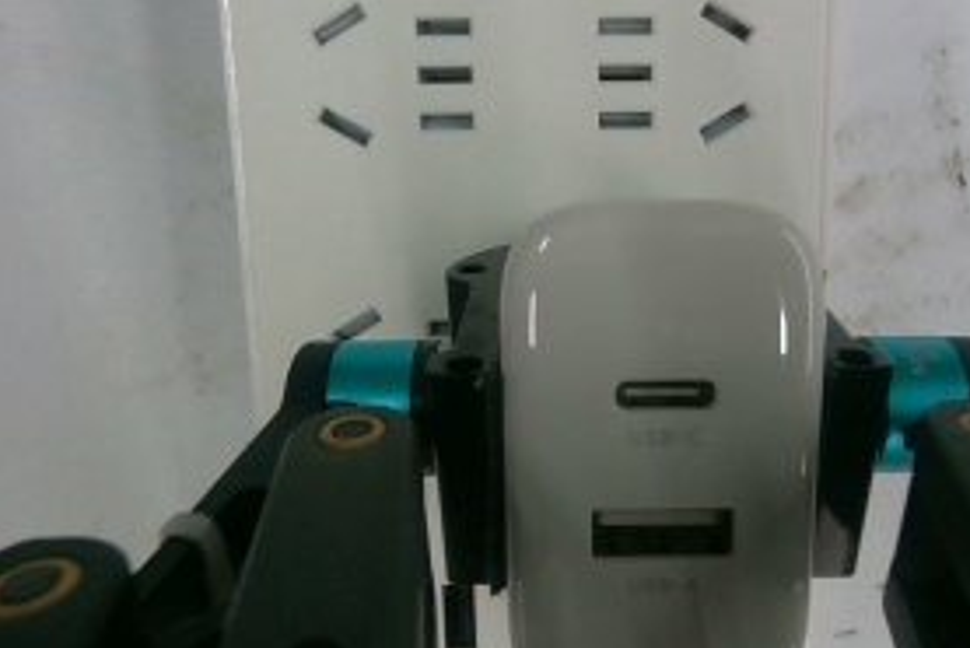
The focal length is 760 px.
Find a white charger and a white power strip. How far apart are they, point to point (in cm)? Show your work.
White charger: pixel (663, 299), depth ≈ 8.1 cm
White power strip: pixel (488, 78), depth ≈ 10.7 cm
Gap in the image plane ≈ 3.9 cm
Depth gap = 10.7 - 8.1 = 2.6 cm
Straight-line distance = √(gap in the image plane² + depth gap²) = √(3.9² + 2.6²) = 4.7 cm
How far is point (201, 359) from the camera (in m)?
0.142
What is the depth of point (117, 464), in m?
0.145
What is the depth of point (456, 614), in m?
0.110
